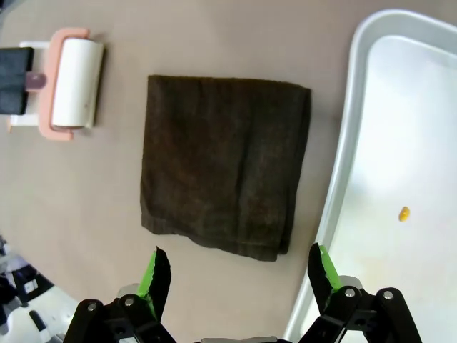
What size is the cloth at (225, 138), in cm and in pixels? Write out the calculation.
Actual size: about 16.3 cm
Opposite edges: (218, 249), (230, 78)
Apparent size = sqrt((230 - 218)^2 + (249 - 78)^2) = 171 px
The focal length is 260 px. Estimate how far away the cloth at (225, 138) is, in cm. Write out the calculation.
Depth = focal length * actual size / apparent size = 260 * 16.3 / 171 = 24.8 cm
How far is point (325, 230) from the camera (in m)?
0.194
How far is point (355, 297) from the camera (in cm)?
8.4
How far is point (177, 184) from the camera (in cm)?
25.6
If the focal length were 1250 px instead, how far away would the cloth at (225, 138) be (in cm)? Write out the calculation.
Depth = focal length * actual size / apparent size = 1250 * 16.3 / 171 = 119.2 cm
